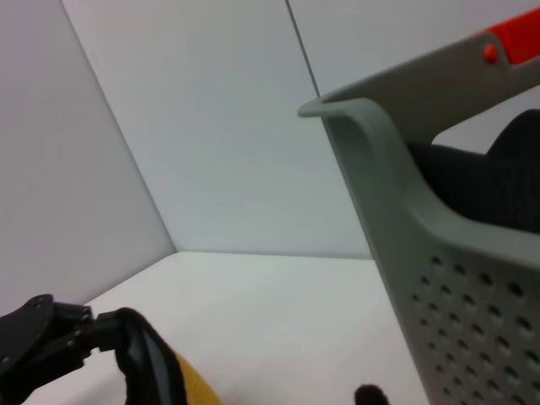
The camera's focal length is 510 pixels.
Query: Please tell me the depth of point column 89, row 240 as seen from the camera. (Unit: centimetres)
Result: about 95.4 cm
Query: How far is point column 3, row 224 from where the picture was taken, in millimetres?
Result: about 850 mm
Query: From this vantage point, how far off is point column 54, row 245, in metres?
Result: about 0.906 m
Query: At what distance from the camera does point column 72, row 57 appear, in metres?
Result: about 0.941 m
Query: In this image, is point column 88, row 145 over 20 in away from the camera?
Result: yes
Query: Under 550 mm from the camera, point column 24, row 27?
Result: no
